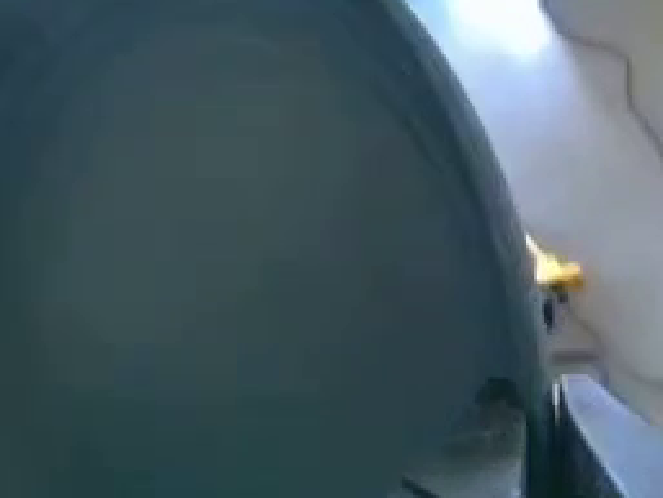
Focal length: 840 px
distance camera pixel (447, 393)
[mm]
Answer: 125mm, roughly.
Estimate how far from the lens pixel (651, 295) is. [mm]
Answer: Its depth is about 1431mm.
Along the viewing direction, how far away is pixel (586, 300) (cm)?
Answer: Looks like 150.0cm.
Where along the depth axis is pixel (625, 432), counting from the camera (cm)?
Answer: Roughly 8.2cm from the viewpoint.
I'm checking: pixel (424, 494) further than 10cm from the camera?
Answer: no
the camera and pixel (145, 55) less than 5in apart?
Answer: no
